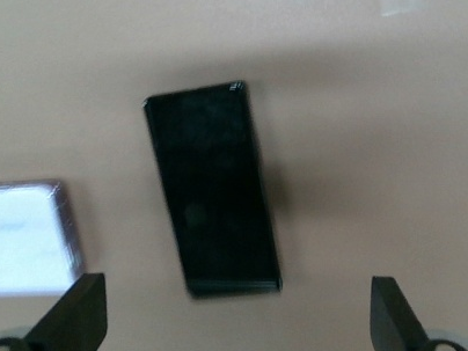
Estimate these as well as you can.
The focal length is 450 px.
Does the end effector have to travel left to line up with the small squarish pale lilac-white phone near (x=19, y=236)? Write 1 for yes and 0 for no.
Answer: 1
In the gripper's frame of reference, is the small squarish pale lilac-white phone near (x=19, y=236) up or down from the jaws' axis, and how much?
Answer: Down by 4.2 centimetres.
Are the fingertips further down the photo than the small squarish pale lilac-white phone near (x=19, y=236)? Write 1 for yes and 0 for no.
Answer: 1.
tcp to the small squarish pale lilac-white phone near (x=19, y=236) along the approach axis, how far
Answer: 16.4 centimetres.
